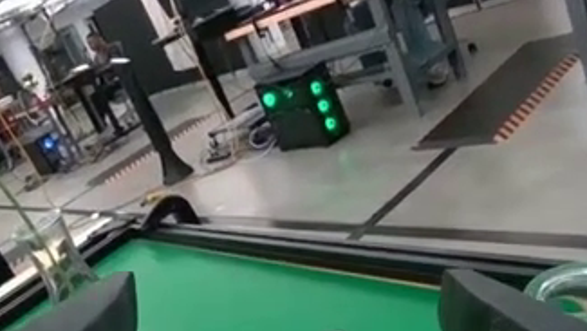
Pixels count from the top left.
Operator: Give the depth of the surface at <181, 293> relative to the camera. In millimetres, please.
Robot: 590 mm
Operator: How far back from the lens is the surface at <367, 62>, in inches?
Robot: 166.6 in
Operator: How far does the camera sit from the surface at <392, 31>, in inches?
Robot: 142.4 in
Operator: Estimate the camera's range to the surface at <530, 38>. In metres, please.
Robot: 4.217 m
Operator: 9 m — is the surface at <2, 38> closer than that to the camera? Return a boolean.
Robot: true
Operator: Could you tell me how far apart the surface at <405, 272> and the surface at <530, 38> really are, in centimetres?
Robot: 415.7 cm
